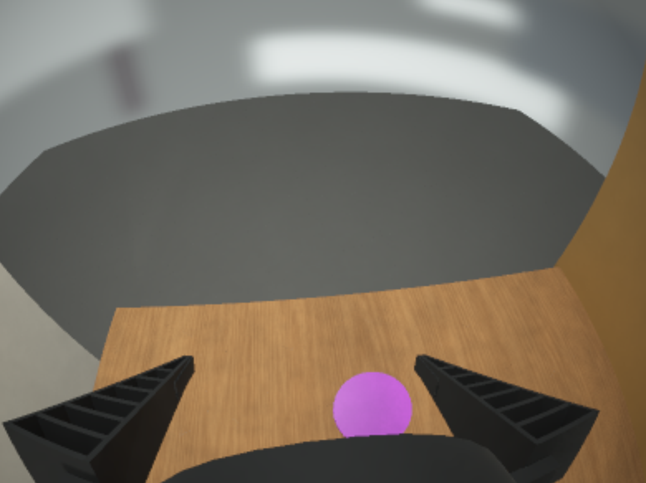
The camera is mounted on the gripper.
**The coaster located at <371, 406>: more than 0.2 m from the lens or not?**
yes

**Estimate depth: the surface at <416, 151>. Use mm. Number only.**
2601

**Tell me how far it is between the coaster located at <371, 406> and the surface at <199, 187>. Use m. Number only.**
2.164

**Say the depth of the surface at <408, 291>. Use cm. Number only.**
46.1

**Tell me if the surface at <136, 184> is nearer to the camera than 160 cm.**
no

